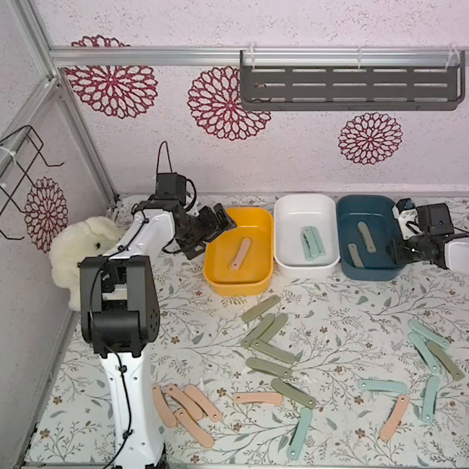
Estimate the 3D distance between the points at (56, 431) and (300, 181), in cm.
83.0
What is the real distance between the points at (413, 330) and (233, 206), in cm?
59.0
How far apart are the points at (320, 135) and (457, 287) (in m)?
0.52
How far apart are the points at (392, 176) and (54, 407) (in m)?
1.00
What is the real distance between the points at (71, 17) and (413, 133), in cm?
83.0
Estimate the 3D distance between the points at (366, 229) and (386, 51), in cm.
43.8
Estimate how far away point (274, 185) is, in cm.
126.0
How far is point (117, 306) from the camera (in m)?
0.61
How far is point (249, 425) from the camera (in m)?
0.84
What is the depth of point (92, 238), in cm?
89.4
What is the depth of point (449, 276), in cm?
106.4
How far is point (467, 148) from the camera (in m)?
1.17
